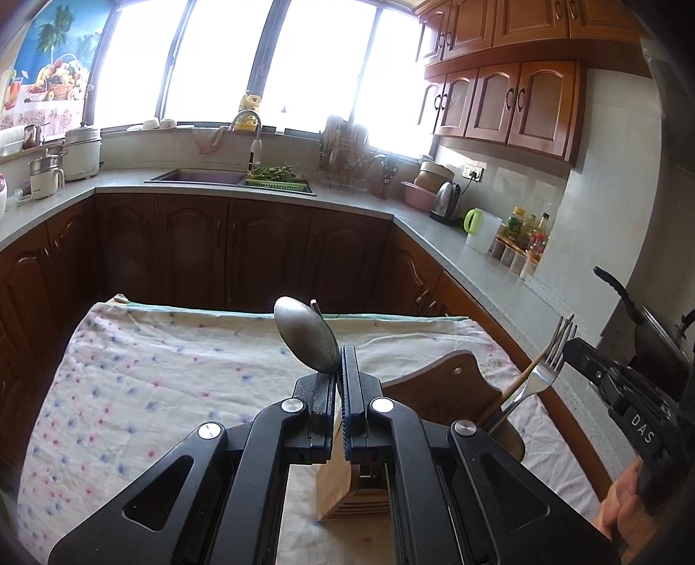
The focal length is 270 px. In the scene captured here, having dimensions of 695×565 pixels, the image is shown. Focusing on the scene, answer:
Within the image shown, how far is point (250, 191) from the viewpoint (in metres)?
1.02

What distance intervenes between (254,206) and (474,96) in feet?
3.82

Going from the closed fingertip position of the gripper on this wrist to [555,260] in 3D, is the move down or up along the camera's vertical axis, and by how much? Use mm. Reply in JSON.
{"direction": "up", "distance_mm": 117}

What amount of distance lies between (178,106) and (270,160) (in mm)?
849

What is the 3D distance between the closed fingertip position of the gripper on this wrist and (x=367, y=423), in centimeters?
5.7

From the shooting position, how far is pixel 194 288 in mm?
1174

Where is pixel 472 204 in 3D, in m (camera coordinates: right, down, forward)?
(0.800, -0.465, 1.360)

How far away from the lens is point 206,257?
1110mm

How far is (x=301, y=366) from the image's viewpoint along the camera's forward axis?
1.184 ft

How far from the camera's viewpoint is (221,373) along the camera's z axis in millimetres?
316

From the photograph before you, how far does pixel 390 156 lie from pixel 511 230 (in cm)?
78.0

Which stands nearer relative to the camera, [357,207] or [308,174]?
[357,207]

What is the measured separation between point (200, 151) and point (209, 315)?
4.477ft

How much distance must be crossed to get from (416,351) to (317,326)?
387mm

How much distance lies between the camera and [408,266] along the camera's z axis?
1.01 m

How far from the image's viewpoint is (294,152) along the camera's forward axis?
1.42 meters

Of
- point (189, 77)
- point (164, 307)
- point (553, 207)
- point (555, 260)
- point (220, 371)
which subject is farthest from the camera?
point (189, 77)

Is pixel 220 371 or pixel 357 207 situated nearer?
pixel 220 371

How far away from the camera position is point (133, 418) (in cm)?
21.4

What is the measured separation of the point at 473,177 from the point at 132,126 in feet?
7.39

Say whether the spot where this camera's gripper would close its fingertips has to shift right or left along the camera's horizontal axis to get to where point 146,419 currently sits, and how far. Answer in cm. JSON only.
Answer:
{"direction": "left", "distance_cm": 21.3}

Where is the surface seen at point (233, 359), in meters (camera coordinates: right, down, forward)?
(-0.140, 0.102, 0.342)

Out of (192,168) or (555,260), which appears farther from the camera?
(192,168)

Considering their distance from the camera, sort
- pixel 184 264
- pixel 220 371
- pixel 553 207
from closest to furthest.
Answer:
pixel 220 371, pixel 553 207, pixel 184 264

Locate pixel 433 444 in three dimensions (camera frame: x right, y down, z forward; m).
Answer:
(0.029, 0.046, 0.064)

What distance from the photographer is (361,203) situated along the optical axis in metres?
1.20

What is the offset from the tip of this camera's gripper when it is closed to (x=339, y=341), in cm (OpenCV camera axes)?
(0.8, 5.4, 29.0)
